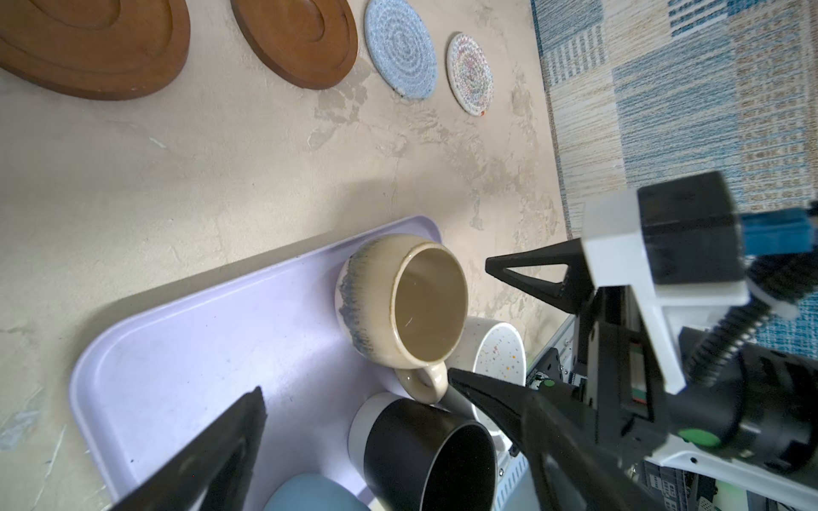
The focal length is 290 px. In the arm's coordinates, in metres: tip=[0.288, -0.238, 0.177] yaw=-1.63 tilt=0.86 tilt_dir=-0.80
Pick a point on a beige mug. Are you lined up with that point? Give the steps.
Beige mug: at (390, 332)
Where the gripper would land, going straight down: (258, 342)
Gap right in the picture ≈ 0.057 m
Gap up in the picture ≈ 0.011 m
Picture right, in the arm's axes = (cos(yaw), sin(yaw)) = (cos(-1.63), sin(-1.63)) = (-0.059, -0.998)
Picture up, in the arm's axes = (-sin(yaw), cos(yaw)) = (0.998, -0.059)
Move = gap right × picture right + gap up × picture up = 0.057 × (-0.059, -0.998) + 0.011 × (0.998, -0.059) = (0.008, -0.058) m
Goal = tip + move = (0.288, -0.238) + (0.008, -0.058) = (0.296, -0.296) m
Length of the move = √(0.008² + (-0.058)²) = 0.059 m
Lined up (within 0.02 m)? 0.059 ≥ 0.02, so no
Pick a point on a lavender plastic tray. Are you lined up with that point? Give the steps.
Lavender plastic tray: at (174, 363)
Where the gripper would land, going straight down: (258, 342)
Gap right in the picture ≈ -0.051 m
Gap up in the picture ≈ -0.007 m
Picture right, in the arm's axes = (cos(yaw), sin(yaw)) = (cos(-1.63), sin(-1.63)) = (-0.059, -0.998)
Picture up, in the arm's axes = (-sin(yaw), cos(yaw)) = (0.998, -0.059)
Move = gap right × picture right + gap up × picture up = -0.051 × (-0.059, -0.998) + (-0.007) × (0.998, -0.059) = (-0.004, 0.051) m
Goal = tip + move = (0.288, -0.238) + (-0.004, 0.051) = (0.284, -0.187) m
Length of the move = √((-0.004)² + 0.051²) = 0.051 m
Lined up (within 0.02 m)? 0.051 ≥ 0.02, so no
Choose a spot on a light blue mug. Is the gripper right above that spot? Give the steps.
Light blue mug: at (308, 492)
Where the gripper would land, going straight down: (258, 342)
Gap right in the picture ≈ 0.030 m
Gap up in the picture ≈ -0.094 m
Picture right, in the arm's axes = (cos(yaw), sin(yaw)) = (cos(-1.63), sin(-1.63)) = (-0.059, -0.998)
Picture up, in the arm's axes = (-sin(yaw), cos(yaw)) = (0.998, -0.059)
Move = gap right × picture right + gap up × picture up = 0.030 × (-0.059, -0.998) + (-0.094) × (0.998, -0.059) = (-0.096, -0.024) m
Goal = tip + move = (0.288, -0.238) + (-0.096, -0.024) = (0.192, -0.262) m
Length of the move = √((-0.096)² + (-0.024)²) = 0.099 m
Lined up (within 0.02 m)? 0.099 ≥ 0.02, so no
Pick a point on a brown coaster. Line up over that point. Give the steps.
Brown coaster: at (299, 34)
Where the gripper would land, going straight down: (258, 342)
Gap right in the picture ≈ 0.016 m
Gap up in the picture ≈ 0.241 m
Picture right, in the arm's axes = (cos(yaw), sin(yaw)) = (cos(-1.63), sin(-1.63)) = (-0.059, -0.998)
Picture up, in the arm's axes = (-sin(yaw), cos(yaw)) = (0.998, -0.059)
Move = gap right × picture right + gap up × picture up = 0.016 × (-0.059, -0.998) + 0.241 × (0.998, -0.059) = (0.240, -0.030) m
Goal = tip + move = (0.288, -0.238) + (0.240, -0.030) = (0.528, -0.268) m
Length of the move = √(0.240² + (-0.030)²) = 0.242 m
Lined up already (within 0.02 m)? 0.242 ≥ 0.02, so no
